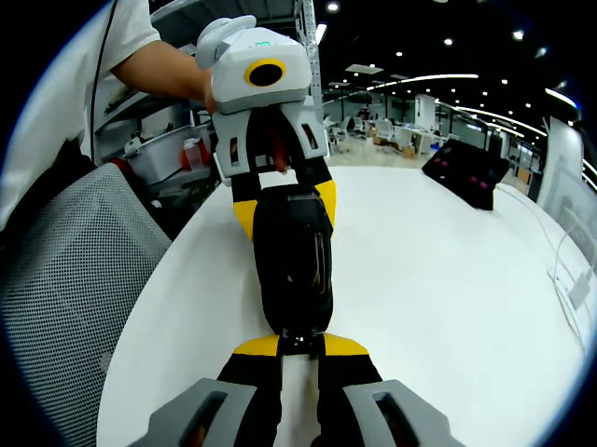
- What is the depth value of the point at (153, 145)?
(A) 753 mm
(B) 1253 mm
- A
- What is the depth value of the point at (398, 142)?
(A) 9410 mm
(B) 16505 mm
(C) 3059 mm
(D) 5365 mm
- C
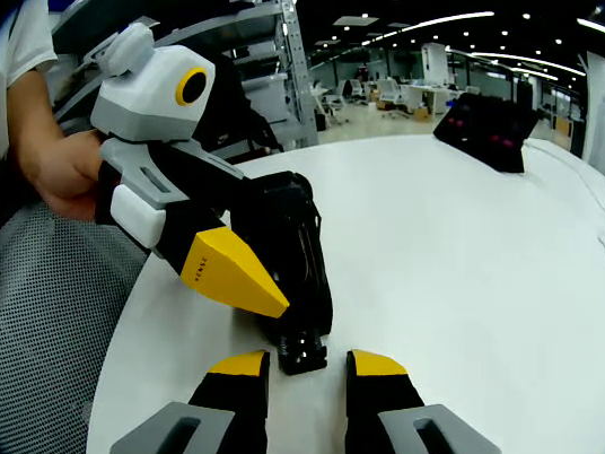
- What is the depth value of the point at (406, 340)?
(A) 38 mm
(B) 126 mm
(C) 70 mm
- B
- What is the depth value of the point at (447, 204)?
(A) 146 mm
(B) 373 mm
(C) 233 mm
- C
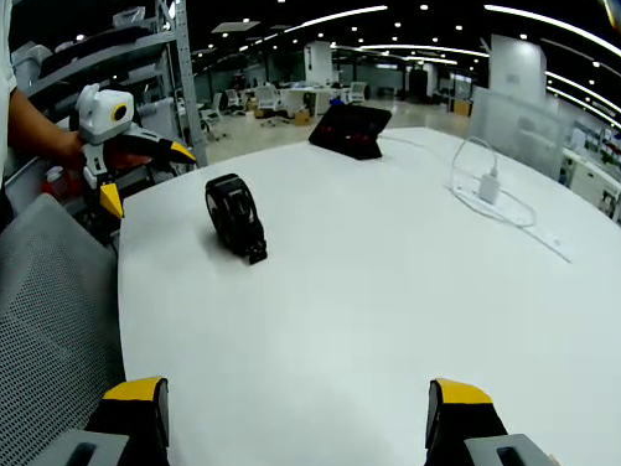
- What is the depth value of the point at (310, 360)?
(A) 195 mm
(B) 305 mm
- A
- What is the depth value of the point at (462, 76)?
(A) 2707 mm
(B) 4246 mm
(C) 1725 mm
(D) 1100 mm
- B
